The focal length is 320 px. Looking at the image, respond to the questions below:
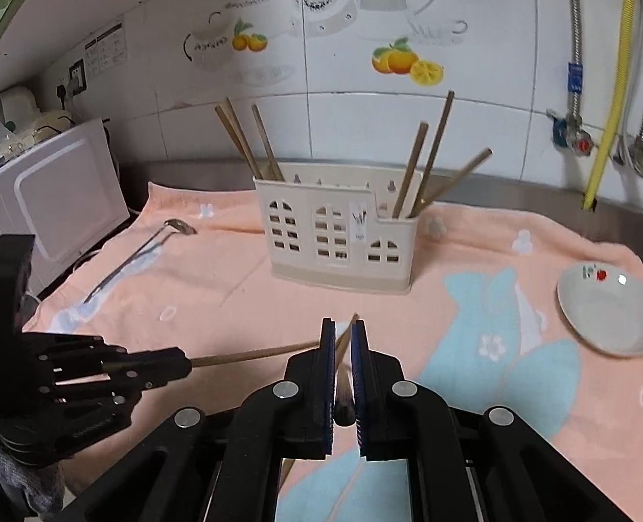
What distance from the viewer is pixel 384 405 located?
78 mm

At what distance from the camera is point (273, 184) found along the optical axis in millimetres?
350

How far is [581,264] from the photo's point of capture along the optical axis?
348mm

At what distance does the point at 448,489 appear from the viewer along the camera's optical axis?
46 millimetres

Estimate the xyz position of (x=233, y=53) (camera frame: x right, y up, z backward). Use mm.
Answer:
(-148, 335, -416)

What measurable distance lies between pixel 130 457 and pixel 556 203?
0.519m

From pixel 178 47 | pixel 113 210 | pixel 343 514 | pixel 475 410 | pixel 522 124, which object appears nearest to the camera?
pixel 343 514

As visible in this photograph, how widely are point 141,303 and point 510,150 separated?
577 millimetres

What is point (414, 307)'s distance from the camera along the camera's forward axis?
37.3 cm

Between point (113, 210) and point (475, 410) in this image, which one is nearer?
point (475, 410)

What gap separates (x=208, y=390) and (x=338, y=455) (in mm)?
147

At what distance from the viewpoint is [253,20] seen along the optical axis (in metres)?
0.374

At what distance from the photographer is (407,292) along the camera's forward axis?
0.393 metres

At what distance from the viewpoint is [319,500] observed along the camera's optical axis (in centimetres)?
20.1

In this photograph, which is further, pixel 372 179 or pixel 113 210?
pixel 113 210

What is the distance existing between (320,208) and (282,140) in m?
0.209

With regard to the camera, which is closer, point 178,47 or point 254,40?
point 254,40

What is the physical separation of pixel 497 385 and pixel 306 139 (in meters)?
0.434

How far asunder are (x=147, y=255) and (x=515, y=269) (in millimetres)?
596

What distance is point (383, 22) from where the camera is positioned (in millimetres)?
330

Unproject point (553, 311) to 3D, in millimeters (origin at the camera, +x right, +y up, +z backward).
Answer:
(305, -70, -330)

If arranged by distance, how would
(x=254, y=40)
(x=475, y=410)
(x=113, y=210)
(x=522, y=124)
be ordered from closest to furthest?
(x=475, y=410), (x=522, y=124), (x=254, y=40), (x=113, y=210)

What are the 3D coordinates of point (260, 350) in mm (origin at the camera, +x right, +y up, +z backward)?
(-67, -99, -334)
